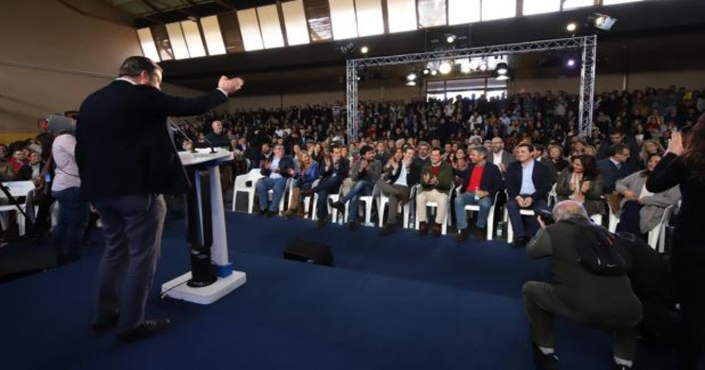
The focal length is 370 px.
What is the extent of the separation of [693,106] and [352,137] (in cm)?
755

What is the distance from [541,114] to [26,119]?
15.2 metres

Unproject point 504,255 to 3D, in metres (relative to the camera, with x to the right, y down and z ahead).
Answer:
(1.41, 0.66, 3.41)

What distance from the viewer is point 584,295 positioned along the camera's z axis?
4.84ft

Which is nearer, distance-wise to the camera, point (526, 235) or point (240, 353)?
point (240, 353)

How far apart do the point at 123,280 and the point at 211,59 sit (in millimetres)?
13245

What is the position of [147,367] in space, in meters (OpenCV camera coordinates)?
(-0.87, 0.77, 1.56)

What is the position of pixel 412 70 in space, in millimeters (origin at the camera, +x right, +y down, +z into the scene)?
(1888, -3619, 11664)

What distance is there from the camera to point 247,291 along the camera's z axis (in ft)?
7.39

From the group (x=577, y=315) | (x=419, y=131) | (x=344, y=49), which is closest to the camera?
(x=577, y=315)

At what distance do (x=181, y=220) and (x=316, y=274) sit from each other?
3.15m

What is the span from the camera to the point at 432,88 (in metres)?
13.2

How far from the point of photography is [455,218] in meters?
4.49

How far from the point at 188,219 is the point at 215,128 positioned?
3.57 m

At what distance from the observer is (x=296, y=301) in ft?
7.00

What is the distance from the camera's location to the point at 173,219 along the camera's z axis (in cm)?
496

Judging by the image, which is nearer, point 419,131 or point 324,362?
point 324,362

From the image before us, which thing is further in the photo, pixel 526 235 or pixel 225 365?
pixel 526 235

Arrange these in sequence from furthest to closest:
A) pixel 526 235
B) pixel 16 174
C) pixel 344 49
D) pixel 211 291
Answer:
pixel 344 49 → pixel 16 174 → pixel 526 235 → pixel 211 291

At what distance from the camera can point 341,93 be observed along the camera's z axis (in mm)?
14102

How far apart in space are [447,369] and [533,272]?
1790mm

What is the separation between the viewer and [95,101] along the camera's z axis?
1597mm

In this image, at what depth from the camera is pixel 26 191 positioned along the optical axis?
454 centimetres
